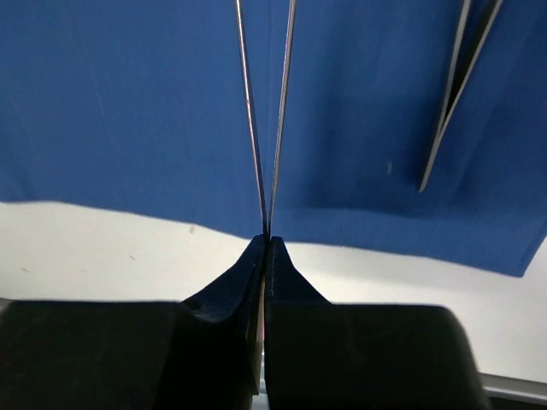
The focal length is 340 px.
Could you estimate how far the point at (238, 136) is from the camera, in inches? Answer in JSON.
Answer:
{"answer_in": 5.9}
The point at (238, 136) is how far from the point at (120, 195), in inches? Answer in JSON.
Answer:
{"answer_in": 3.3}
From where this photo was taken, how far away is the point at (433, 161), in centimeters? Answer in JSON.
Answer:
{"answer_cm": 14.2}
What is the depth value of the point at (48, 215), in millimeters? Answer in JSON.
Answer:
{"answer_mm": 210}
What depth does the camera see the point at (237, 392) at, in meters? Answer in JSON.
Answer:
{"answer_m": 0.069}
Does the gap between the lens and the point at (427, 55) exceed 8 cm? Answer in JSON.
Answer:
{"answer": true}
